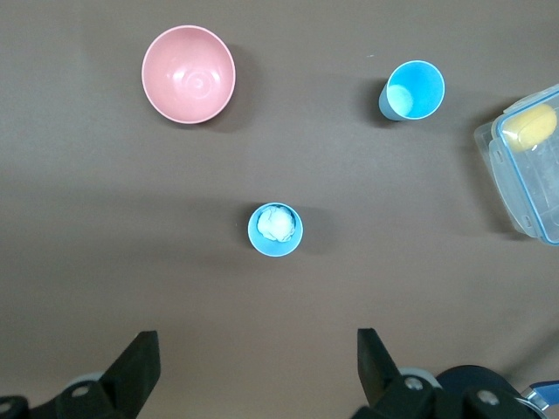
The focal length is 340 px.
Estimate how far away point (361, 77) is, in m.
0.52
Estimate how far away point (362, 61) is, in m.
0.51
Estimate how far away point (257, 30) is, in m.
0.51
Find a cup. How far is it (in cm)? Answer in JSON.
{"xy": [412, 95], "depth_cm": 50.7}
